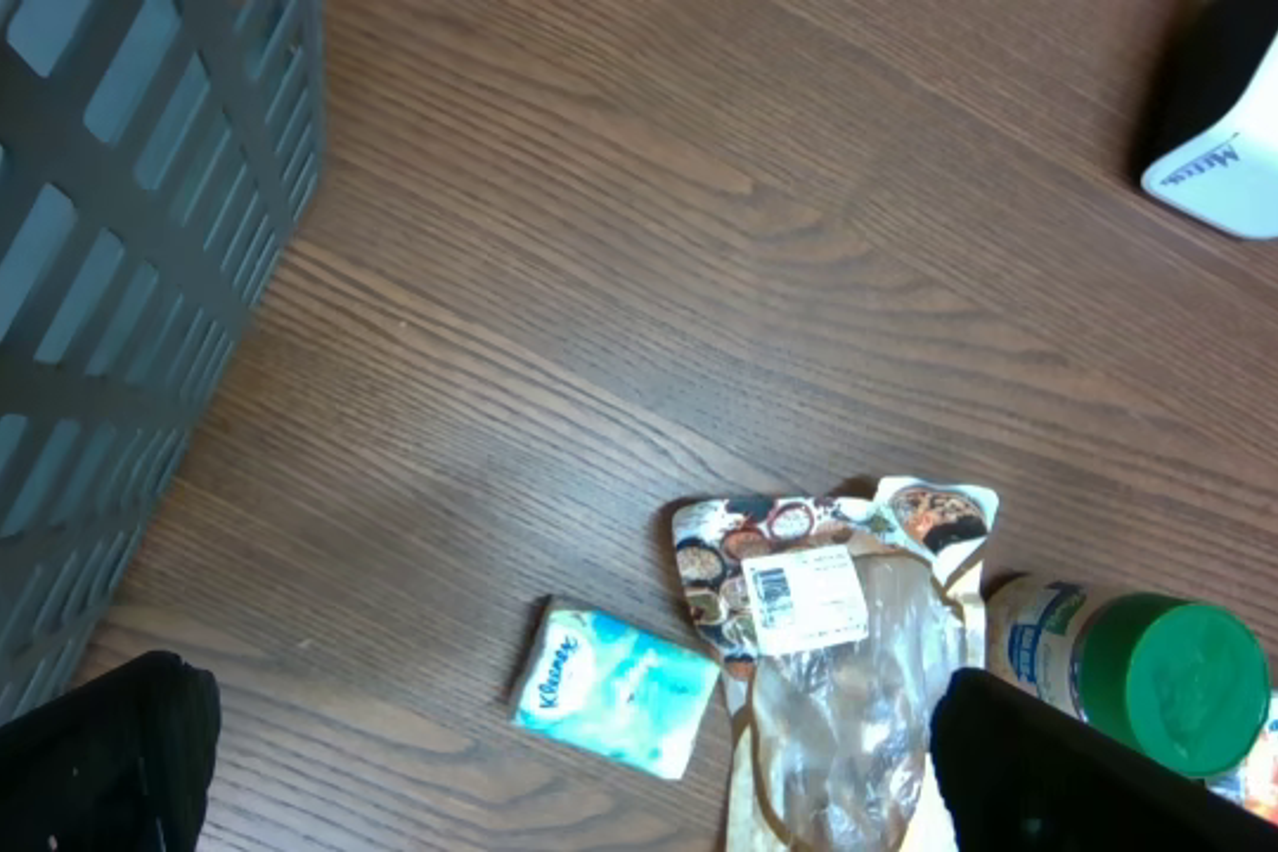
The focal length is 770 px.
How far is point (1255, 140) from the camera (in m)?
0.35
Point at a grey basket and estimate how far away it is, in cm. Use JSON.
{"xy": [67, 143], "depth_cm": 12.5}
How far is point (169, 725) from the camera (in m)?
0.09
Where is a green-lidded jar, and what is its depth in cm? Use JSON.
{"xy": [1144, 661], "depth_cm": 28.8}
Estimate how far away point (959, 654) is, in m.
0.35
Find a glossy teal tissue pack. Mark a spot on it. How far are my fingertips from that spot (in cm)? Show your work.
Where the fingertips would meet: pixel (558, 700), depth ≈ 9.5 cm
Glossy teal tissue pack: pixel (614, 687), depth ≈ 30.9 cm
Ahead = object depth - fingertip depth = 30.9 - 9.5 = 21.4 cm
Right of the fingertips ≈ 2.0 cm
Down from the fingertips ≈ 7.1 cm
Distance = √(ahead² + right² + down²) = √(21.4² + 2.0² + 7.1²) = 22.6 cm
